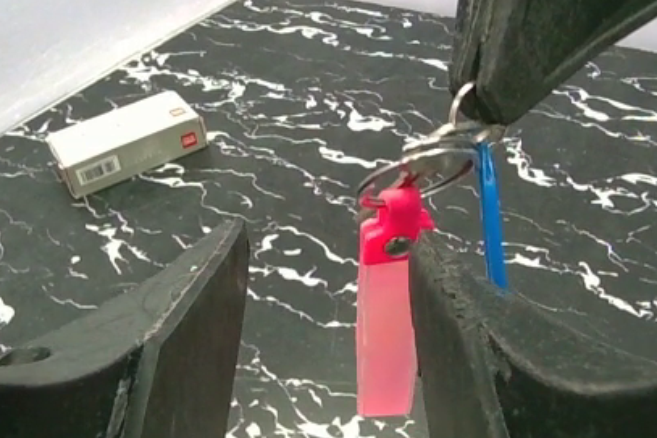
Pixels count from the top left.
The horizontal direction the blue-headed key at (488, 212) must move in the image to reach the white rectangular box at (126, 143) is left.
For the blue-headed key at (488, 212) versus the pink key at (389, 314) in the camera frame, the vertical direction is up.
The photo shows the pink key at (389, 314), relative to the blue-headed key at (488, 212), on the left.
